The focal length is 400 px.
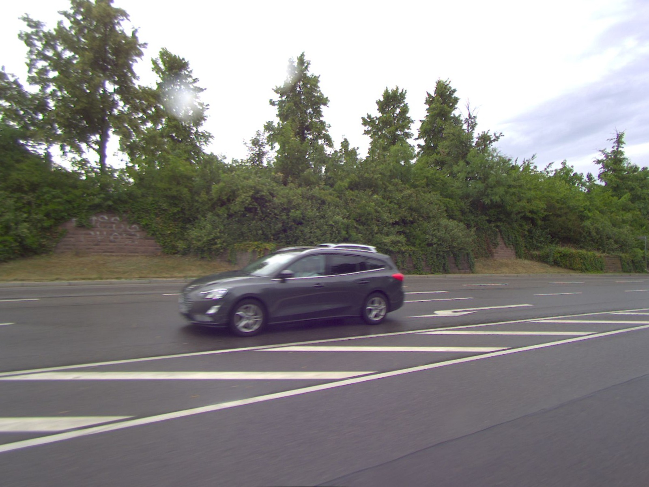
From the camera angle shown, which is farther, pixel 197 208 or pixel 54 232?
pixel 197 208

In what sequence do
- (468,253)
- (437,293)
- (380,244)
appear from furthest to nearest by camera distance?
(468,253), (380,244), (437,293)

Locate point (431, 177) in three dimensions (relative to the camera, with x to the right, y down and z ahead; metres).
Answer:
(6.55, -3.91, 24.91)

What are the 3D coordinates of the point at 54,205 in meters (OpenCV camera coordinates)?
(-11.30, -1.53, 16.28)

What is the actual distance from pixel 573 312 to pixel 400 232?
1146 cm

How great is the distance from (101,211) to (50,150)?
3723 mm

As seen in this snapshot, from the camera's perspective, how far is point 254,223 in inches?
713

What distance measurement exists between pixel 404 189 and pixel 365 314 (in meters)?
17.0

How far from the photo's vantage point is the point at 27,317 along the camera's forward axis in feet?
24.5

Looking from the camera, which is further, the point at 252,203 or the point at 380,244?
the point at 252,203

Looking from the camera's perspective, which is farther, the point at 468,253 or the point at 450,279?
the point at 468,253

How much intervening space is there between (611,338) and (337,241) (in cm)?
1308

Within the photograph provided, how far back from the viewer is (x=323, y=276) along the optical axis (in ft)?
24.7

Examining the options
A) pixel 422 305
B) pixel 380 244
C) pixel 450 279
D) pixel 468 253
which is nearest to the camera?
pixel 422 305

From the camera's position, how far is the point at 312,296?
7303 millimetres

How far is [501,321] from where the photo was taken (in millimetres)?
8457

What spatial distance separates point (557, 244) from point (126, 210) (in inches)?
1136

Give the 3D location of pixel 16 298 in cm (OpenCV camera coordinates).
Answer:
(-754, 130, 945)

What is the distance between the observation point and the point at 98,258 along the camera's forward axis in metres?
16.0

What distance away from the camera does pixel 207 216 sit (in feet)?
59.9

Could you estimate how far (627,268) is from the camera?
31.8 m

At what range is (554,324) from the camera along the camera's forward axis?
8329mm

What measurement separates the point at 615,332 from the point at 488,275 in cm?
1436
